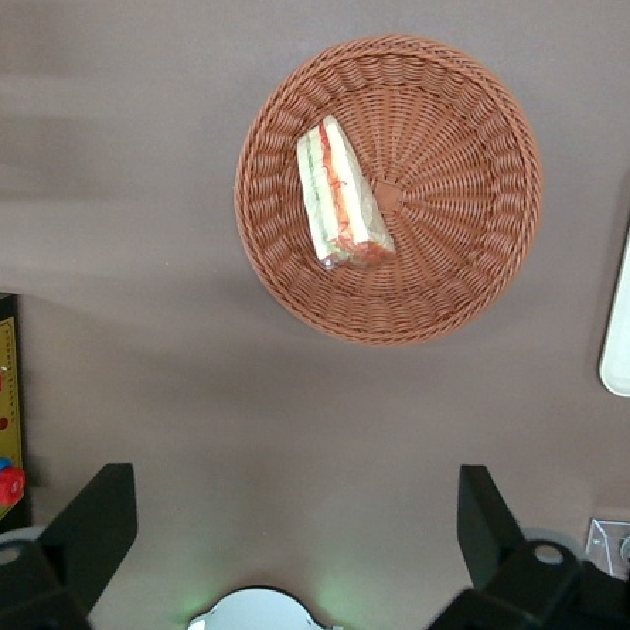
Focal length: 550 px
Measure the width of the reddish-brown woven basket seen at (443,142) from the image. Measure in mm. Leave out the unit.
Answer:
288
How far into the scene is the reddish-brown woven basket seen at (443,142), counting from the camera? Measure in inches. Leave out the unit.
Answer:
21.7
